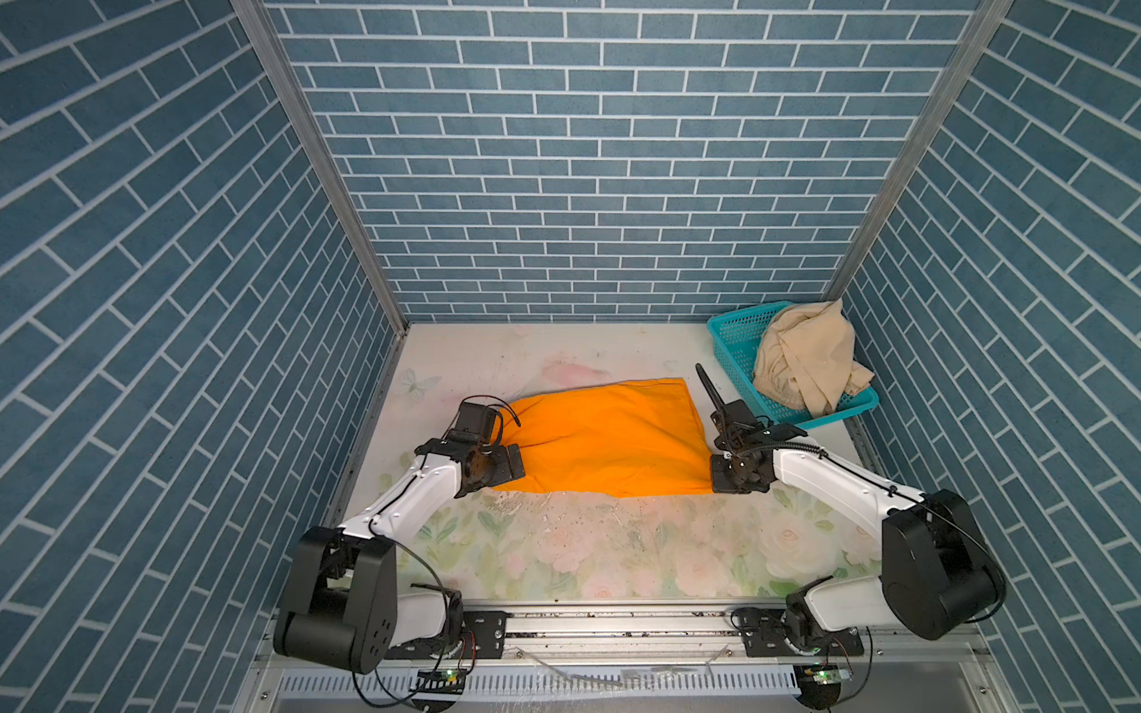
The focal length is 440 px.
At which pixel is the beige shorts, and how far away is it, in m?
(806, 354), 1.023 m
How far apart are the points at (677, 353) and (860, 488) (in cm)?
70.5
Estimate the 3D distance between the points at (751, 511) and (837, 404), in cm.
31.9
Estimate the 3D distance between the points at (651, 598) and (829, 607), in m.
0.304
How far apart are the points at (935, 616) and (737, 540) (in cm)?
45.3
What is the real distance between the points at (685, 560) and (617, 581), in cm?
13.7
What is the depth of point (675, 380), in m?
1.112
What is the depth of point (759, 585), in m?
0.808
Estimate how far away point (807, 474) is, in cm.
57.8
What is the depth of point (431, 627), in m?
0.617
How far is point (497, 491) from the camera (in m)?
0.924
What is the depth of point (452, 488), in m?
0.606
